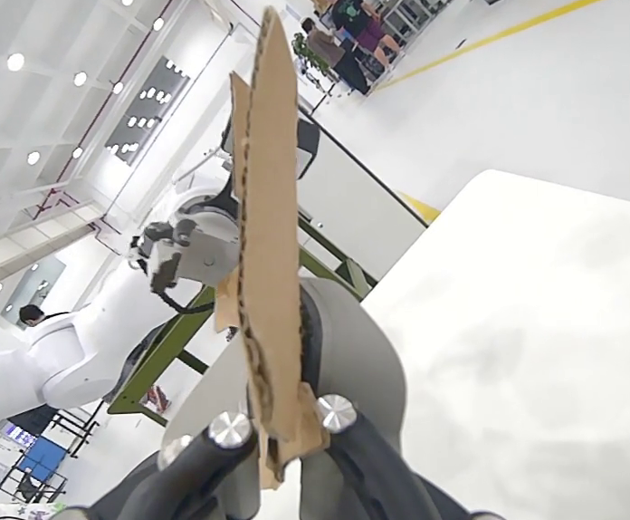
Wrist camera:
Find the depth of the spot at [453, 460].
About 343mm.
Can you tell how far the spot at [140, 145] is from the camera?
About 6605mm.
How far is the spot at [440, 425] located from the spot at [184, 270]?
About 261mm.
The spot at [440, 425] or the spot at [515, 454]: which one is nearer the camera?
The spot at [515, 454].
